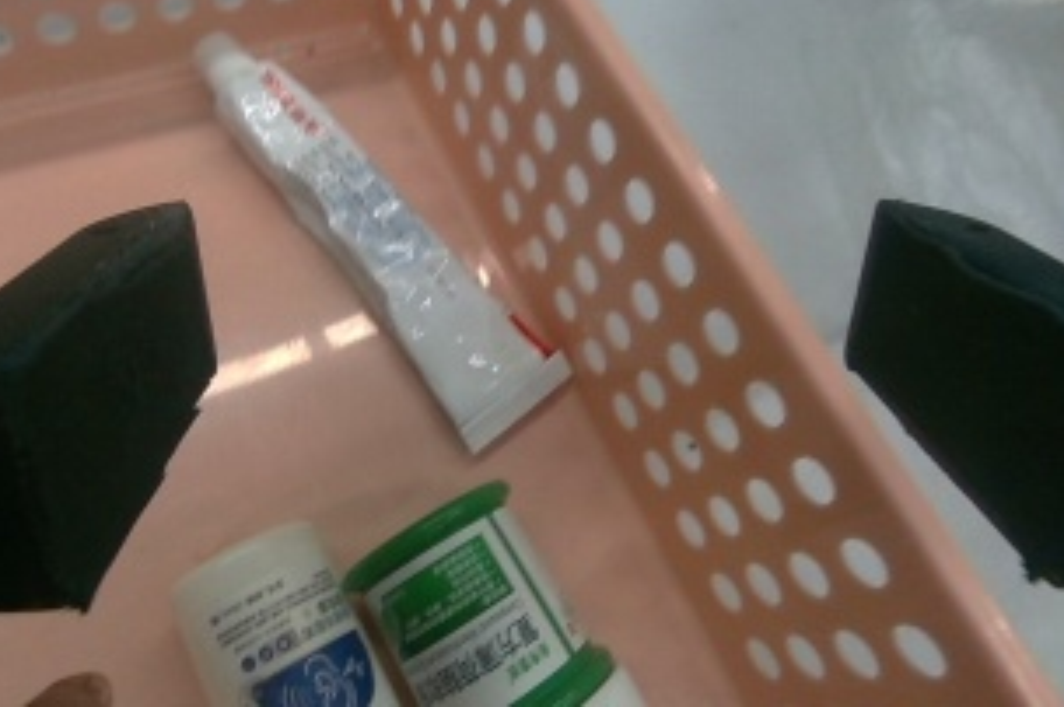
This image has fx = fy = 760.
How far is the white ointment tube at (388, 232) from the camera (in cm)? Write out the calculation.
Physical size ≈ 11.6 cm
Edges: (262, 61), (524, 415)
Apparent size = √((524 - 262)² + (415 - 61)²) = 440 px
Depth = focal length × physical size / apparent size = 760 × 11.6 / 440 = 20.0 cm
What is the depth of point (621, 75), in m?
0.14
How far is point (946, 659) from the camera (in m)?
0.12
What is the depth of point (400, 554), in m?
0.14
